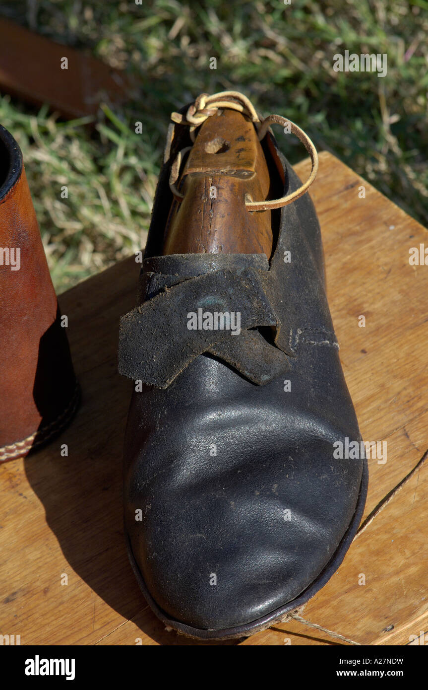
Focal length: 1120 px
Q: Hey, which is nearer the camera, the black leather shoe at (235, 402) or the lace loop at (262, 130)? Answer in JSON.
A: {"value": "black leather shoe"}
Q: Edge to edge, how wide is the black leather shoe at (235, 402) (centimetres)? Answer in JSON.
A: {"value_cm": 9.7}
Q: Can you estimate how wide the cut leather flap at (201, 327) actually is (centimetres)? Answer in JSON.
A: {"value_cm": 3.3}
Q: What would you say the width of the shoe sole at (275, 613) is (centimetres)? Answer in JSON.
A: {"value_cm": 9.1}
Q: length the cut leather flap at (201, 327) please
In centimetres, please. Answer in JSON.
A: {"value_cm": 7.0}
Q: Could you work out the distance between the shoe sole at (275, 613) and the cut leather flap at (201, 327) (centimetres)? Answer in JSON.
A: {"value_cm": 12.5}
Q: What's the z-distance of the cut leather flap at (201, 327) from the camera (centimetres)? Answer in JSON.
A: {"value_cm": 49.1}
